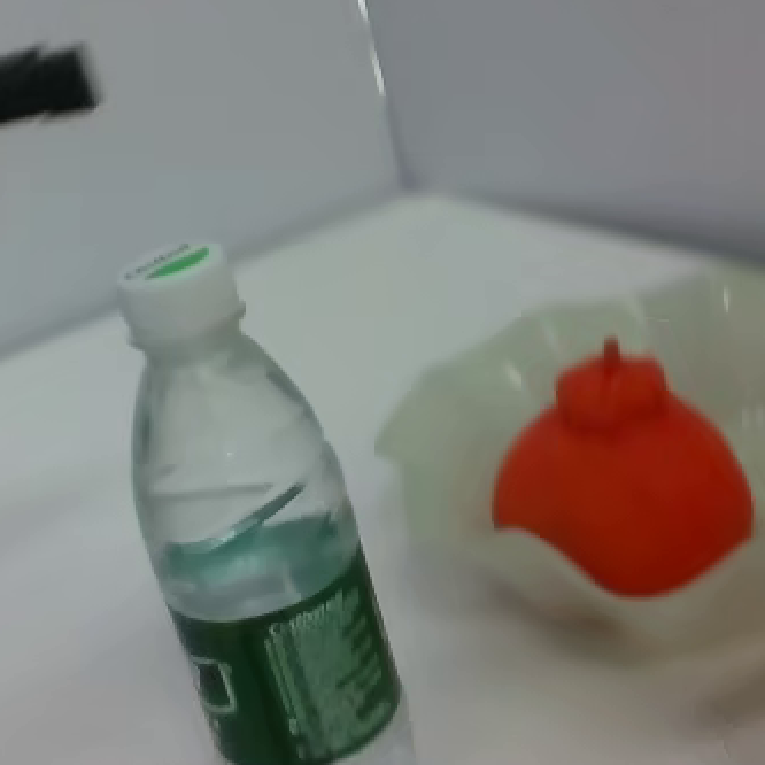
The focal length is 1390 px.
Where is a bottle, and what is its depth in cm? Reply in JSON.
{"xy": [263, 582], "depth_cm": 37.6}
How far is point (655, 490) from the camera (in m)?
0.452
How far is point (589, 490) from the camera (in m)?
0.457
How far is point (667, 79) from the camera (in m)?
0.732
